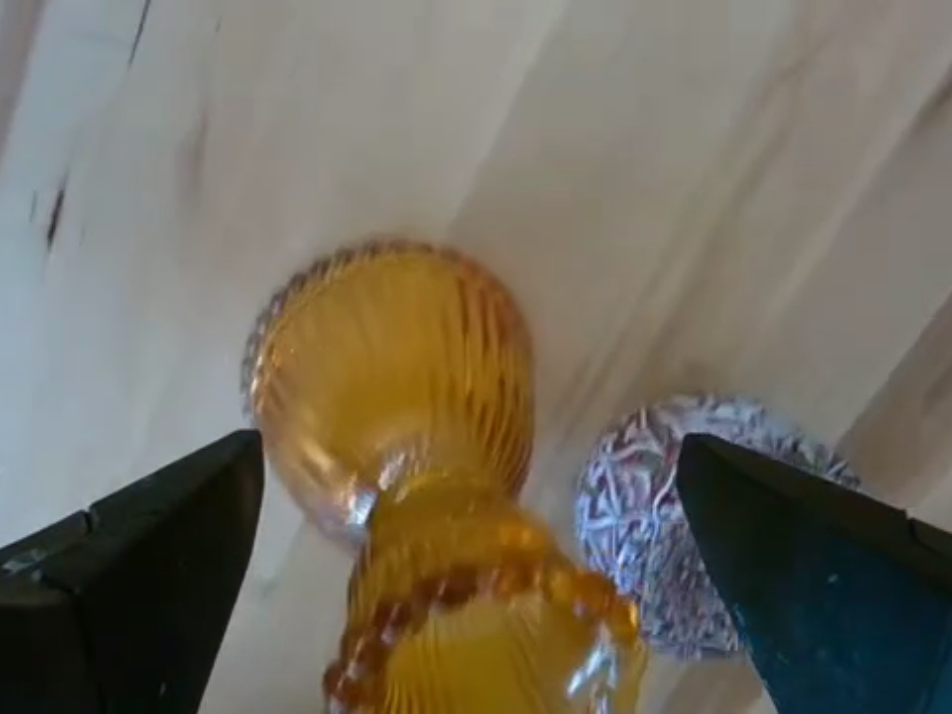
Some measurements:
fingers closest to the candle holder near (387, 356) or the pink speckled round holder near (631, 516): The candle holder
